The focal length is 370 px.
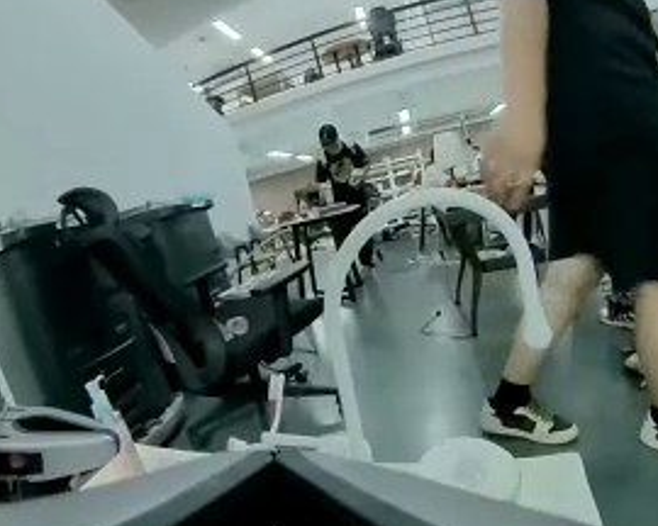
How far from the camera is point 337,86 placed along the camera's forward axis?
18.889 feet

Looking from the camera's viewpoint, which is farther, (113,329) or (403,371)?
(403,371)

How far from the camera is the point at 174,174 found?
9.510ft

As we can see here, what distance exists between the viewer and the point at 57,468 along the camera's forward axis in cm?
20.7

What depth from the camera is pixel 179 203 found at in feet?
6.28

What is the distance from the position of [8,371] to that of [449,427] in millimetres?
1626

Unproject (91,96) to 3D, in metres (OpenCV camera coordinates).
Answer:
(-1.582, -1.166, 2.090)

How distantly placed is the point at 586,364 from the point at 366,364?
1.01 m

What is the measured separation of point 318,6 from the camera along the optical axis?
6689mm

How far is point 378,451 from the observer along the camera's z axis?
3.902 ft

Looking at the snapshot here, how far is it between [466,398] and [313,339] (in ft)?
3.78

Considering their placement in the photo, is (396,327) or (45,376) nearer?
(45,376)

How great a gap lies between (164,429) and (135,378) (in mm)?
251

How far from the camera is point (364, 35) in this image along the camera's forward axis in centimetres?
595.0

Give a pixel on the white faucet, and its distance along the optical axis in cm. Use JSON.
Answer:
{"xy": [425, 200], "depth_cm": 31.0}

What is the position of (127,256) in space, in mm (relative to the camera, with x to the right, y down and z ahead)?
(-554, -21, 929)

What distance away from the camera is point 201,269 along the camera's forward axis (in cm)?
201.5

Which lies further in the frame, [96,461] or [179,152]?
[179,152]
